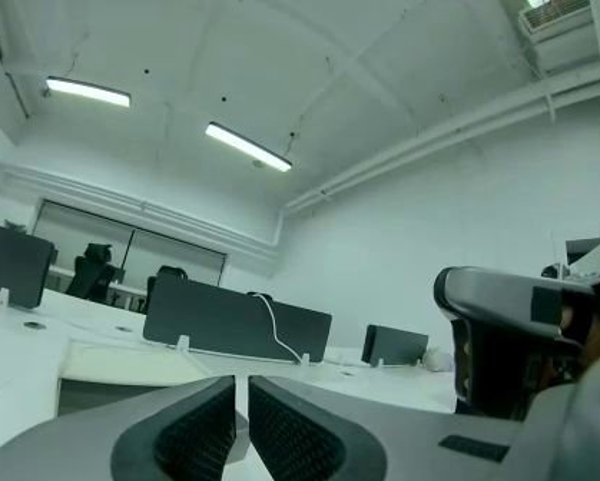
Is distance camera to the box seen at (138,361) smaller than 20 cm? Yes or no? No
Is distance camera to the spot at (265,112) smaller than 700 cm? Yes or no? Yes
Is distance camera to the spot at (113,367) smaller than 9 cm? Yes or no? No
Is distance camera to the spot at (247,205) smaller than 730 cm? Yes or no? Yes
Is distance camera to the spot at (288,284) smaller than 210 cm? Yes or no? No
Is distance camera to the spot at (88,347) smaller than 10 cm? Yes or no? No
